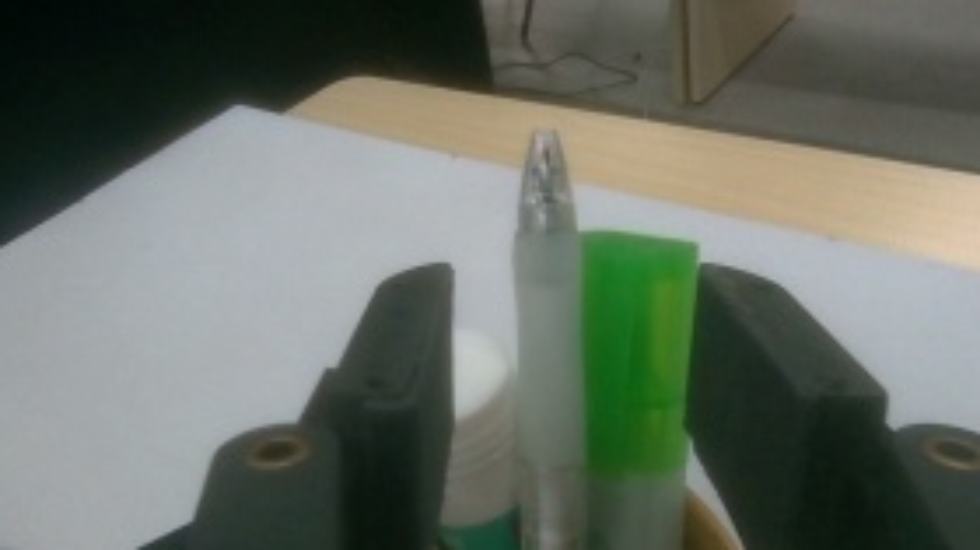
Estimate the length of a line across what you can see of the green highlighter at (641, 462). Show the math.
True size ≈ 1.7 cm
Edge pixels: (589, 462), (684, 462)
Apparent size = 684 − 589 = 95 px
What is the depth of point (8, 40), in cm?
69.5
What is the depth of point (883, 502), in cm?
6.5
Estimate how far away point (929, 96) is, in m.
1.735
